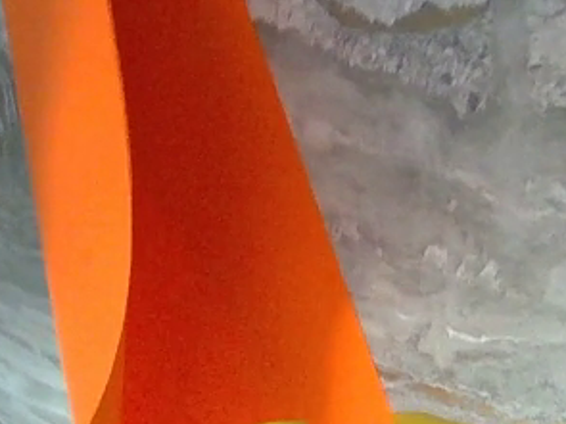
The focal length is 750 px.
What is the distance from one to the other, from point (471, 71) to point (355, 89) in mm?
27

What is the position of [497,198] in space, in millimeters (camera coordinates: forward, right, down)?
(131, 38, -2)

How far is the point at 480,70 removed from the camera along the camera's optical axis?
0.128 metres

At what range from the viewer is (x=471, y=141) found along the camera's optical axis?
13.2cm

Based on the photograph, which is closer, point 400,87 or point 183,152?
point 400,87

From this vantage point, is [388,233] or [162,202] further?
[162,202]

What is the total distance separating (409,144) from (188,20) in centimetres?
6.8

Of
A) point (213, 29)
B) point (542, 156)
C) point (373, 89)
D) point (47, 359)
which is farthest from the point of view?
point (47, 359)

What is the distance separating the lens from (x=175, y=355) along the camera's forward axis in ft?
0.632

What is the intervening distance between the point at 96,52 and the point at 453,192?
0.105 m

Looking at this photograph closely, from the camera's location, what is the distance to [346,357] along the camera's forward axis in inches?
6.44

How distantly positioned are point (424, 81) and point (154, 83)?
0.253 ft

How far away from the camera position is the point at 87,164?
0.696 feet

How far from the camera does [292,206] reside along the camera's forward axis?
0.547 feet

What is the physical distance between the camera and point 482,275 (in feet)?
0.445

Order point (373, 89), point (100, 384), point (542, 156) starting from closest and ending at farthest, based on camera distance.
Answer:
point (542, 156) → point (373, 89) → point (100, 384)

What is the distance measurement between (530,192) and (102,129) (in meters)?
0.119

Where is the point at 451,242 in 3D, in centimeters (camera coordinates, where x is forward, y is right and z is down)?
(13.9, 3.2, 0.6)

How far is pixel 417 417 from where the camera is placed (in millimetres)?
90

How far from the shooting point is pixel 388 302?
0.153 metres

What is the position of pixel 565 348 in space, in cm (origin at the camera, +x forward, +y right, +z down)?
(12.7, 4.9, 2.3)

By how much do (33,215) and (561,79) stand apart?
0.188 meters
